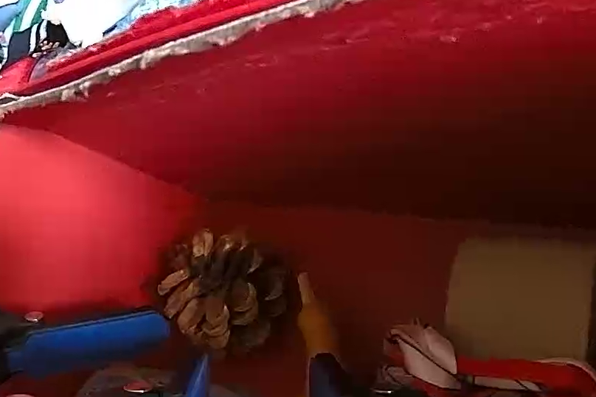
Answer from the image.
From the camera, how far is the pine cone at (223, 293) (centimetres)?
22.7

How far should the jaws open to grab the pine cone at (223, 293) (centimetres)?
5.6

